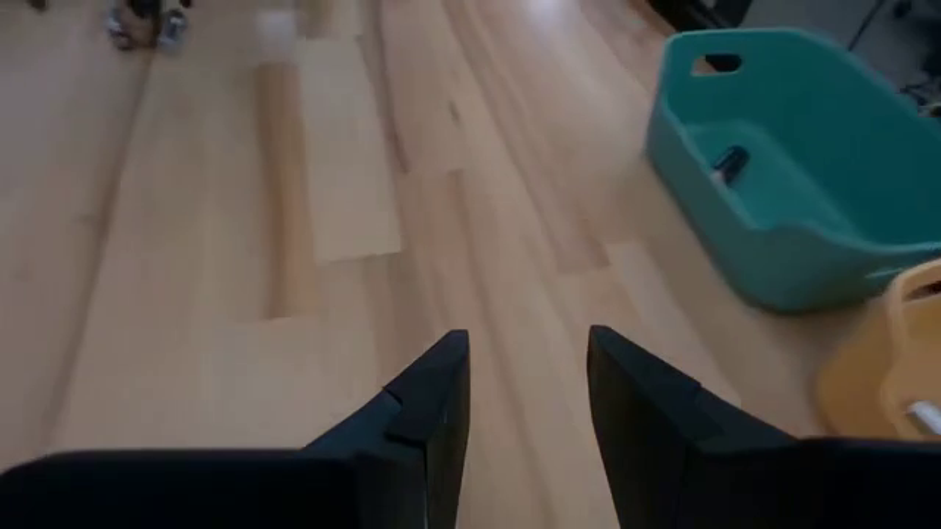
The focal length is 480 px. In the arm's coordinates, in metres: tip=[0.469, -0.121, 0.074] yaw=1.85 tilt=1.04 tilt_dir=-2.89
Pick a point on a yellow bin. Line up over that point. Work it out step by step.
Yellow bin: pixel (879, 376)
Going straight down, the gripper lands at: (493, 461)
Offset right in the picture ≈ 0.124 m
Offset up in the picture ≈ 0.015 m
Picture right, in the arm's axes = (cos(yaw), sin(yaw)) = (cos(1.85), sin(1.85)) = (-0.276, 0.961)
Picture up, in the arm's axes = (-sin(yaw), cos(yaw)) = (-0.961, -0.276)
Move = offset right × picture right + offset up × picture up = 0.124 × (-0.276, 0.961) + 0.015 × (-0.961, -0.276) = (-0.049, 0.115) m
Target = tip + move = (0.469, -0.121) + (-0.049, 0.115) = (0.420, -0.006) m
Distance to move = √((-0.049)² + 0.115²) = 0.125 m
Lined up before moving (within 0.02 m)? 0.125 ≥ 0.02, so no
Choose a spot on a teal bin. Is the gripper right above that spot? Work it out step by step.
Teal bin: pixel (821, 256)
Going straight down, the gripper lands at: (493, 461)
Offset right in the picture ≈ 0.122 m
Offset up in the picture ≈ 0.062 m
Picture right, in the arm's axes = (cos(yaw), sin(yaw)) = (cos(1.85), sin(1.85)) = (-0.276, 0.961)
Picture up, in the arm's axes = (-sin(yaw), cos(yaw)) = (-0.961, -0.276)
Move = offset right × picture right + offset up × picture up = 0.122 × (-0.276, 0.961) + 0.062 × (-0.961, -0.276) = (-0.093, 0.100) m
Target = tip + move = (0.469, -0.121) + (-0.093, 0.100) = (0.376, -0.021) m
Distance to move = √((-0.093)² + 0.100²) = 0.137 m
Lined up (within 0.02 m)? 0.137 ≥ 0.02, so no
